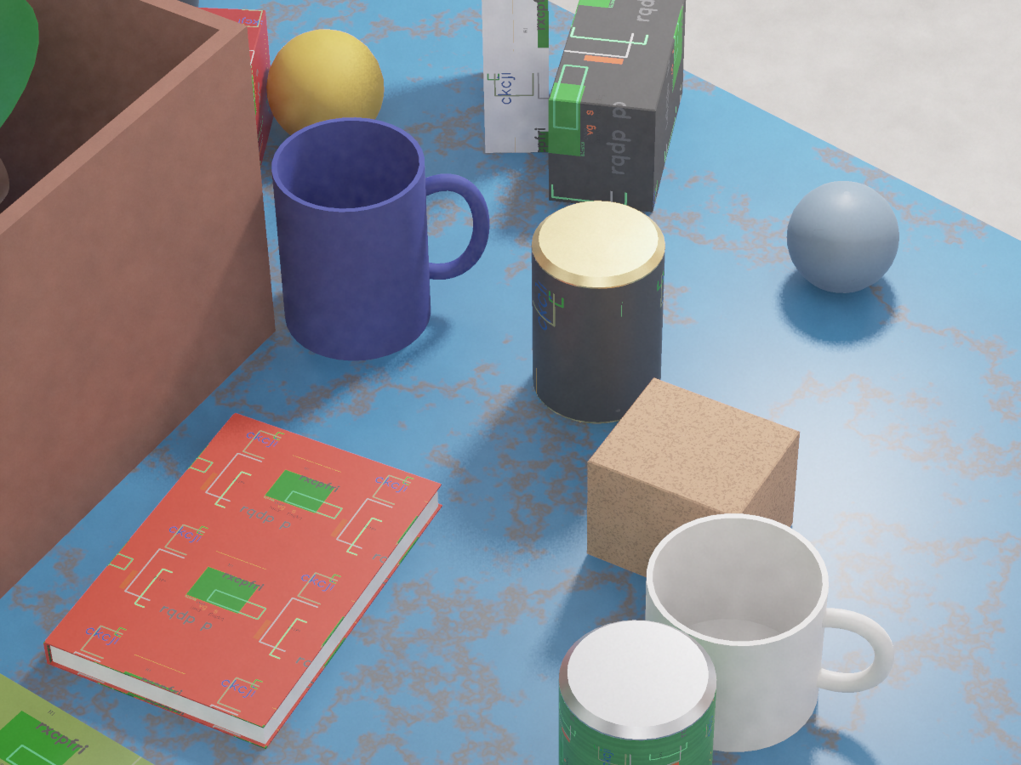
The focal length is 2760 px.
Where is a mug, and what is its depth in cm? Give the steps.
Location: (754, 601)
Edges: (708, 516), (812, 713)
Size in pixels = sqrt((812 - 708)^2 + (713 - 516)^2) = 223 px
Actual size ≈ 11.3 cm
Depth = focal length * actual size / size in pixels = 2760 * 11.3 / 223 = 139.9 cm
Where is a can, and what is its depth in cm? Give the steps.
Location: (596, 309)
Edges: (598, 201), (598, 422)
Size in pixels = 422 - 201 = 221 px
Actual size ≈ 12.6 cm
Depth = focal length * actual size / size in pixels = 2760 * 12.6 / 221 = 157.4 cm
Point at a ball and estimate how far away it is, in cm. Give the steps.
Location: (842, 236)
Edges: (787, 237), (898, 237)
Size in pixels = 898 - 787 = 111 px
Actual size ≈ 6.5 cm
Depth = focal length * actual size / size in pixels = 2760 * 6.5 / 111 = 161.6 cm
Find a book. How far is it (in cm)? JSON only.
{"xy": [245, 579], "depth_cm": 146.6}
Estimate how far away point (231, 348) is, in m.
1.60
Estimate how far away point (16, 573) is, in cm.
148.6
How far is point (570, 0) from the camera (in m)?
3.26
